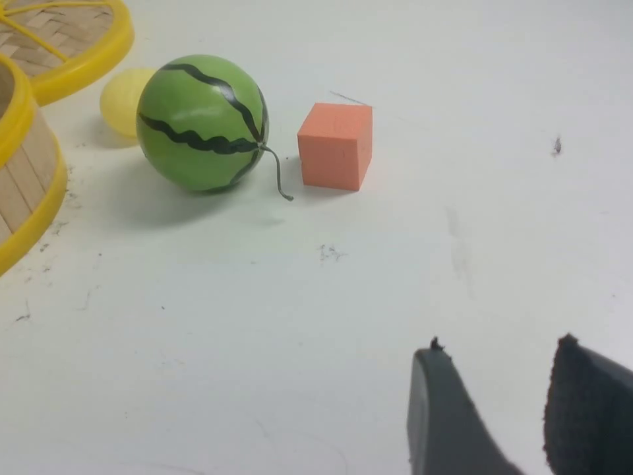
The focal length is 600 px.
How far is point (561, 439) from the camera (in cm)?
10.4
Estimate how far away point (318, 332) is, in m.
0.277
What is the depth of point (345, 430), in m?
0.239
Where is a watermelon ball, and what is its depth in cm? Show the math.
Pixel: (202, 113)
Endpoints: (154, 74), (250, 170)
Size in pixels = sqrt((250 - 154)**2 + (170 - 74)**2) = 136 px
Real size ~ 7.4 cm
Distance from the camera = focal length * real size / size in pixels = 600 * 7.4 / 136 = 32.6 cm
